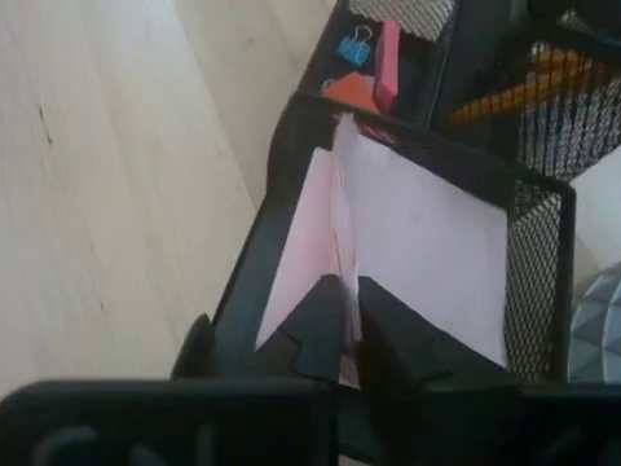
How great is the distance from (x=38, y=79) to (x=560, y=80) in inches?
8.43

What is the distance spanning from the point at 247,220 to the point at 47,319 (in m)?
0.084

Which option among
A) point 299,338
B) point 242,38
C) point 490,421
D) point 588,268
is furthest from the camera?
point 242,38

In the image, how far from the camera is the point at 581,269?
0.194 metres

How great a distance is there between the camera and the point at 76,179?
0.176 m

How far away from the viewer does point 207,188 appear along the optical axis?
0.183m

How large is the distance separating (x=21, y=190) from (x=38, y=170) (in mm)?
11

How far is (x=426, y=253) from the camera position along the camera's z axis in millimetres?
133

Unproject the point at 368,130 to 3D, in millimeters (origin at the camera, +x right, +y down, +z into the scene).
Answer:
(20, -36, 148)

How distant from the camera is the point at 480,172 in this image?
0.151 meters

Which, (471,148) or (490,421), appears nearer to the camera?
(490,421)

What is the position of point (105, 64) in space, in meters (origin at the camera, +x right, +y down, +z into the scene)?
(-0.100, -0.082, 0.202)

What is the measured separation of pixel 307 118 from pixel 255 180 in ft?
0.154

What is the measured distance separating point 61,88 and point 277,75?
102 mm

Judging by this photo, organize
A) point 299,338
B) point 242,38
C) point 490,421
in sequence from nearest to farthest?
point 490,421
point 299,338
point 242,38

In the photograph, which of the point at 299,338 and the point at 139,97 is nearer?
the point at 299,338

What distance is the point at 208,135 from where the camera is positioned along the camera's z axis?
0.194 meters

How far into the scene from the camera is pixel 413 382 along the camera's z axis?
6.1 cm

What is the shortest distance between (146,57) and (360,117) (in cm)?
12.3

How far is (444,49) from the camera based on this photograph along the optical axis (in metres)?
0.183

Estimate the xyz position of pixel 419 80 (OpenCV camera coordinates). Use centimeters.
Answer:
(5.3, -7.4, 20.3)

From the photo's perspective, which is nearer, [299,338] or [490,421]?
[490,421]

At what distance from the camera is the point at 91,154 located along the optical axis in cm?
18.2
